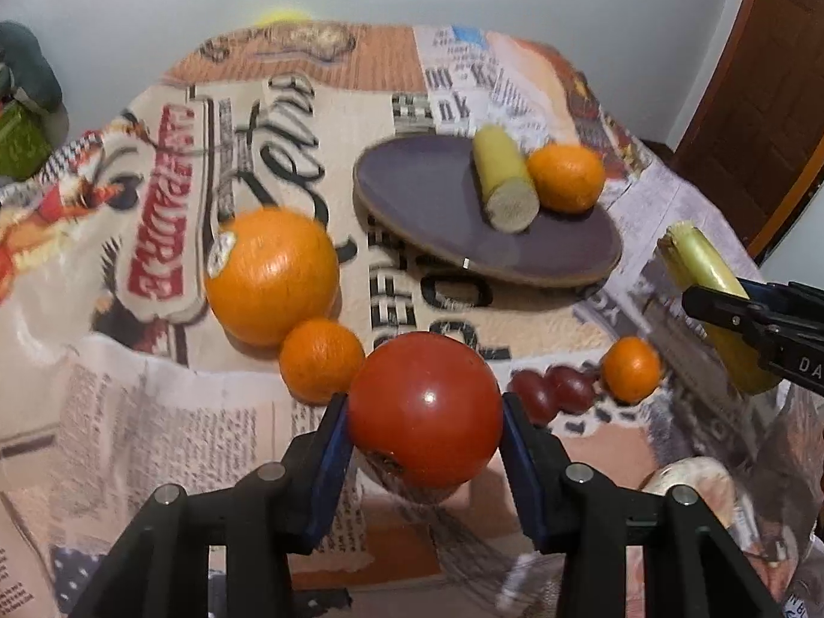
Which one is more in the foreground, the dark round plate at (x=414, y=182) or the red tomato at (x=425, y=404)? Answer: red tomato
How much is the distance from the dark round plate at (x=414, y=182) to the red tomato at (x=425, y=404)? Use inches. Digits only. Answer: 7.6
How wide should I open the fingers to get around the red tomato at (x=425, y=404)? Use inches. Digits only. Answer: 1.7
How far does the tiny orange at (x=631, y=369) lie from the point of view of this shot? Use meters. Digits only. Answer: 0.160
